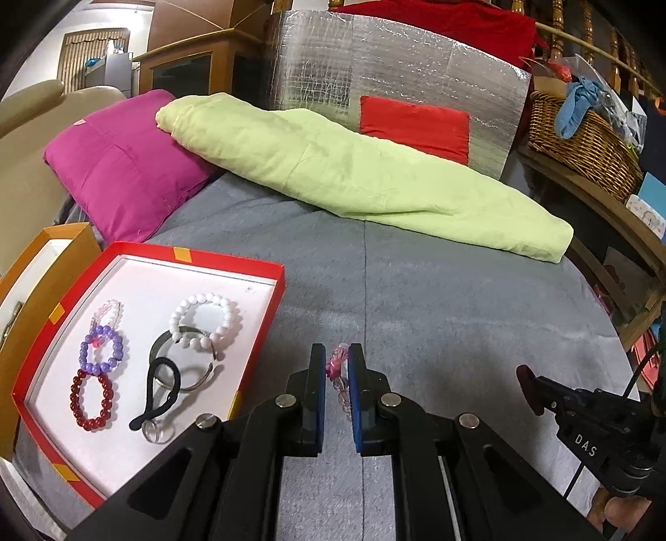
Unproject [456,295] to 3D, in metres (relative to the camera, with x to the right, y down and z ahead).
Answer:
(0.158, 0.012, 0.300)

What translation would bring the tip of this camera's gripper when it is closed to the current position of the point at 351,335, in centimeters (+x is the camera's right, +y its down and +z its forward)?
(1.8, 1.3, 11.1)

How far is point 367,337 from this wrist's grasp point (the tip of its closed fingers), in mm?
117

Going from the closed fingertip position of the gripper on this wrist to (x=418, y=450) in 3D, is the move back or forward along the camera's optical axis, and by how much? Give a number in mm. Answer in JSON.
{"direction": "back", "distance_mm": 76}

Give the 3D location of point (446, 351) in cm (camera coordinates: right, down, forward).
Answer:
(11.5, 6.7, 23.5)

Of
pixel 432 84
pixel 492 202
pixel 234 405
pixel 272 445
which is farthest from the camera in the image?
pixel 432 84

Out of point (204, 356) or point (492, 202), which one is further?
point (492, 202)

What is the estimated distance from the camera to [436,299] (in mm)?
290

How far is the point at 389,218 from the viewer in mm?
408

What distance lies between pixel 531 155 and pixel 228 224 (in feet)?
3.449

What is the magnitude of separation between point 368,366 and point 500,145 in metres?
1.023

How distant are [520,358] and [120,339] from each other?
42.9 centimetres

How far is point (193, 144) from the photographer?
0.329 m

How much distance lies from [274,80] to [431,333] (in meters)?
0.996

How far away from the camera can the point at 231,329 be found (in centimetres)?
21.3

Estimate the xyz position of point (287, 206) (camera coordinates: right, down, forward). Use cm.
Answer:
(-7.4, -13.1, 40.1)

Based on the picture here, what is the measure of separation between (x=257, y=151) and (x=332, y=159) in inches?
4.79

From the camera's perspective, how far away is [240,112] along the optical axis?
346 mm

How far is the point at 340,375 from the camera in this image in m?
0.120

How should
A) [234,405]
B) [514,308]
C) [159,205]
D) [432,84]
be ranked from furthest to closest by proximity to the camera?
[432,84], [159,205], [514,308], [234,405]

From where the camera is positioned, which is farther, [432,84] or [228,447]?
[432,84]

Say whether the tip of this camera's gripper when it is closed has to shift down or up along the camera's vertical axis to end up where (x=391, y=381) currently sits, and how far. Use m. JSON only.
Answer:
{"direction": "down", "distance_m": 0.048}

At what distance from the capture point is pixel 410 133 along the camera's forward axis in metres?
0.739

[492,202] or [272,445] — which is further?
[492,202]

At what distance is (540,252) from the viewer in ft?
1.339

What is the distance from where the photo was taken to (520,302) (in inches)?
12.20

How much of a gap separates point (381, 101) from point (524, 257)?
70.4 cm
